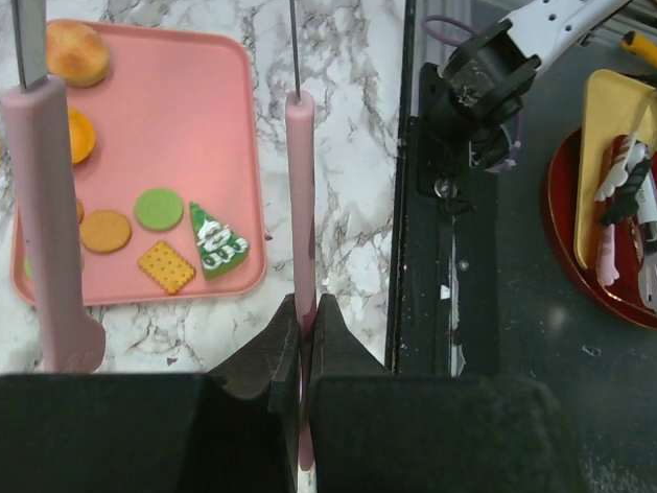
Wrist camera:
Say the depth of the point at (185, 241). Answer in metres. -> 0.406
Say the depth of the point at (223, 158). Answer in metres. -> 0.444
Say the depth of the point at (508, 143). Answer in metres. -> 0.562
Say the depth of the point at (391, 355). Answer in metres. -> 0.430
Say the depth of the point at (324, 184). Answer in metres. -> 0.471
Say the depth of the point at (539, 55). Answer in metres. -> 0.384
I'd like to know the distance between the point at (324, 184) and the point at (539, 55). Answer in metres. -> 0.247
Work out how far the point at (127, 160) is from the camera's viewpoint. Answer in metres. -> 0.415
